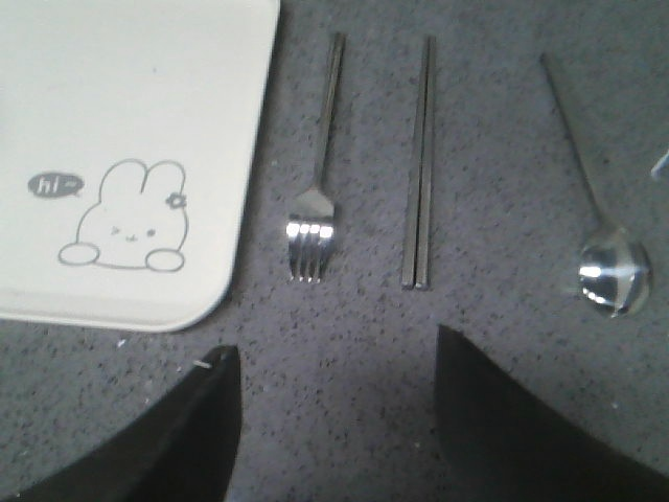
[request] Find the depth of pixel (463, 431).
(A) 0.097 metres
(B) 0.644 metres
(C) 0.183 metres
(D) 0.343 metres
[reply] A
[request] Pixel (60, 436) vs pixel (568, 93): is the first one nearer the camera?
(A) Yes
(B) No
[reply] A
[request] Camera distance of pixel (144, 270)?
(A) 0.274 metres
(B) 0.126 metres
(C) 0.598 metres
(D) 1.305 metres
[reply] A
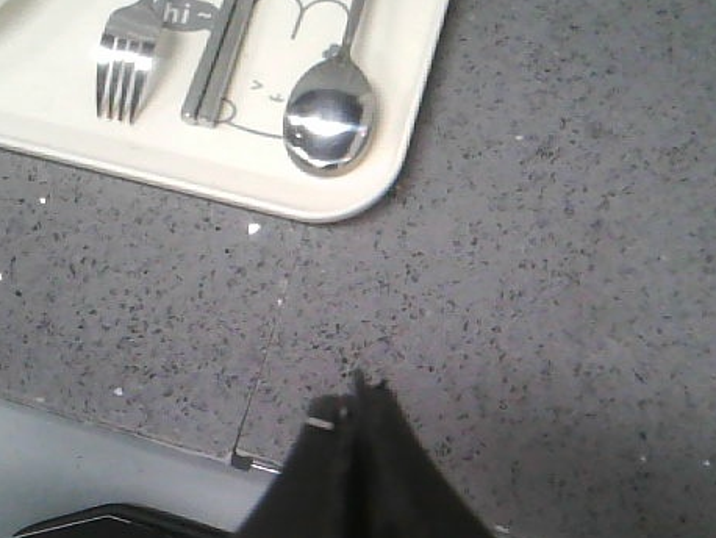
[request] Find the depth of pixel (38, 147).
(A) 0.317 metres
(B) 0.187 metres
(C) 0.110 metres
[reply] A
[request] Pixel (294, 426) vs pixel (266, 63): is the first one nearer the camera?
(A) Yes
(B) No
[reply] A
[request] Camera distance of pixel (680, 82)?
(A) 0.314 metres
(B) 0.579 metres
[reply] A
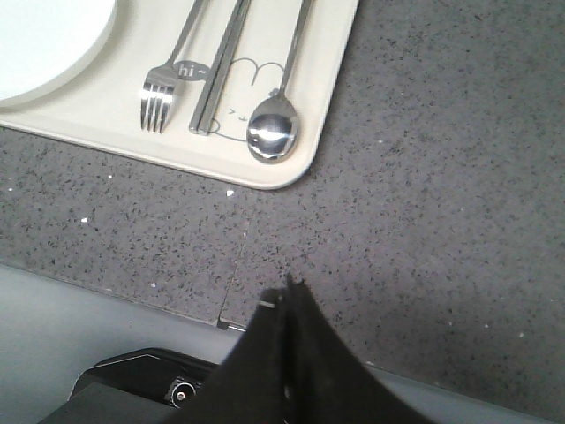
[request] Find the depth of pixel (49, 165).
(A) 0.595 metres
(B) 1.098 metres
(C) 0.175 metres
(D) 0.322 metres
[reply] D
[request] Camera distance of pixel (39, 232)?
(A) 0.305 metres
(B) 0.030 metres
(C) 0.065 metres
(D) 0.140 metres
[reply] A
